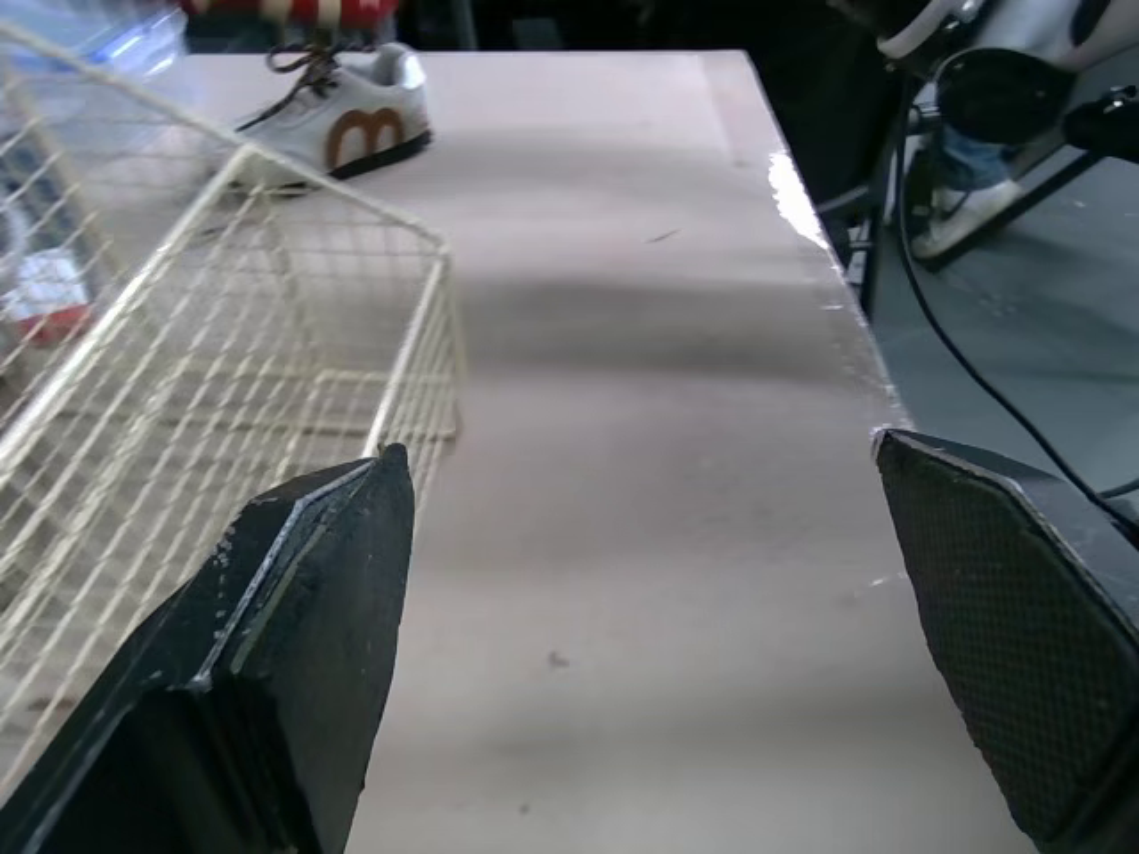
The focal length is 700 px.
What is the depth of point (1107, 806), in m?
0.060
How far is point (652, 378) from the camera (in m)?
0.358
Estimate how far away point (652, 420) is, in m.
0.339
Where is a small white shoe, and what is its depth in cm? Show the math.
Position in the image: (349, 120)
Edges: (249, 118), (426, 106)
Span in pixels = √((426 − 249)² + (118 − 106)²) = 177 px
Real span ≈ 11.6 cm
Distance from the camera = focal length × real span ÷ span in pixels = 700 × 11.6 ÷ 177 = 45.9 cm
